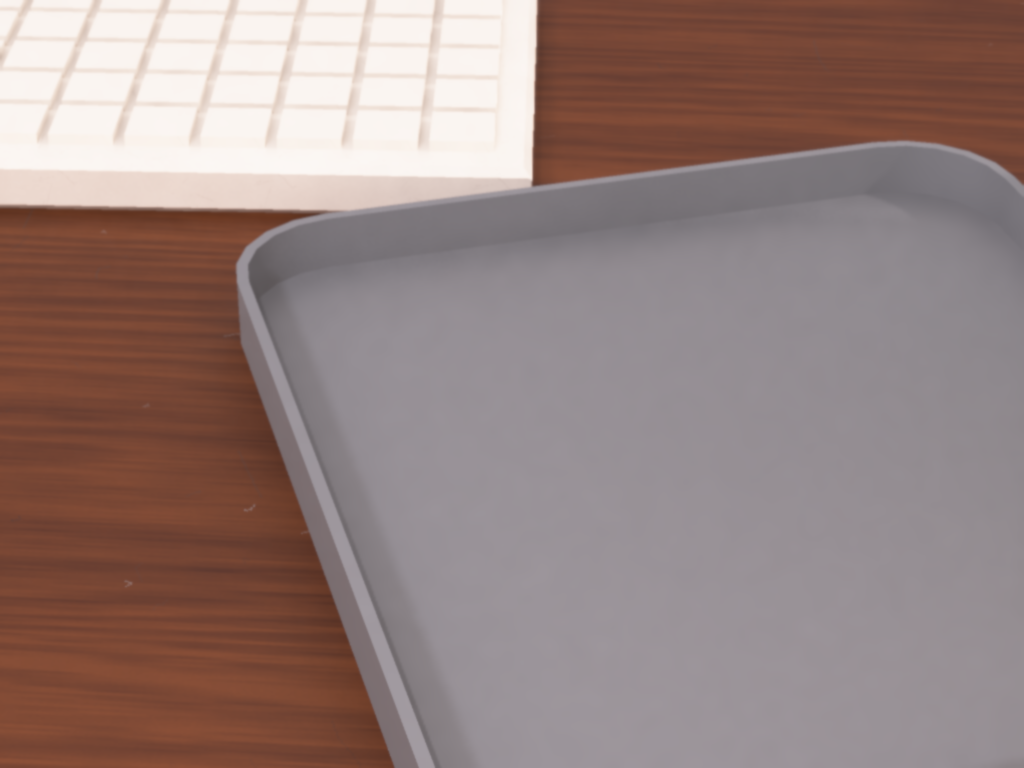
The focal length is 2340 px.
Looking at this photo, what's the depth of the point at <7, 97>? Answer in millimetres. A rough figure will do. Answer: 600
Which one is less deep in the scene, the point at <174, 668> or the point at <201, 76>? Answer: point at <174, 668>
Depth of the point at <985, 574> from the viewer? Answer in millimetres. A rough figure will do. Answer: 459
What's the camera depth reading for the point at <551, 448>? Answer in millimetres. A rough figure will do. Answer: 494
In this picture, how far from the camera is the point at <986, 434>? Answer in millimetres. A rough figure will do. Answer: 500
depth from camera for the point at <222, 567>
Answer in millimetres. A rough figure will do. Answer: 464
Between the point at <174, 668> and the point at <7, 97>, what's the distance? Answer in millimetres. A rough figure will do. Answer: 216
